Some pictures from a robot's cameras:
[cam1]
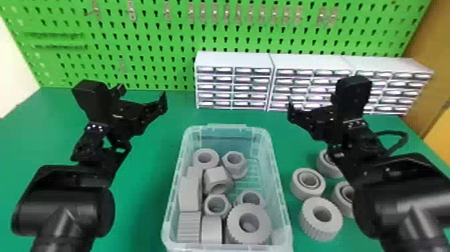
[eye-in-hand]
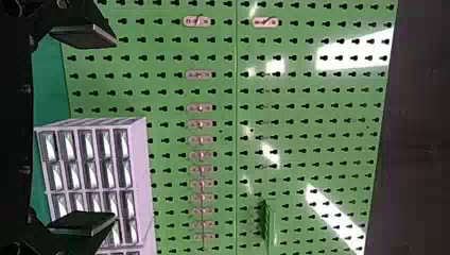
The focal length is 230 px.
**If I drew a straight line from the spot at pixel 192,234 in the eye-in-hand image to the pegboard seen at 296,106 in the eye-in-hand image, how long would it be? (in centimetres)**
56cm

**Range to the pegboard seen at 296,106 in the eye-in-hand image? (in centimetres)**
74cm

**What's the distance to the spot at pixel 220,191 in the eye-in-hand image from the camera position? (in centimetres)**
77cm

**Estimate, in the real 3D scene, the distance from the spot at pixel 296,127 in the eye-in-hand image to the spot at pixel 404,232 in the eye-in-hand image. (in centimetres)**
211cm

